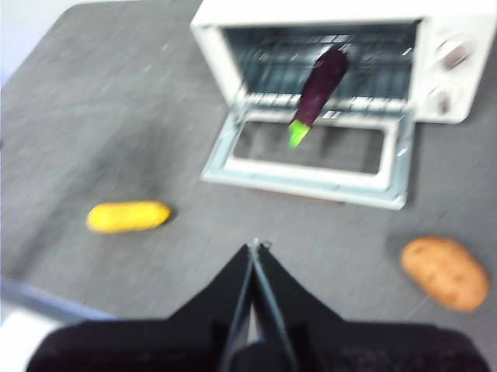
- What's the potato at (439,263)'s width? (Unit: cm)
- 6.4 cm
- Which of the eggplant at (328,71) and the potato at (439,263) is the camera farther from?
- The eggplant
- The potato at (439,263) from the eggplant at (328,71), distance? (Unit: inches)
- 11.2 in
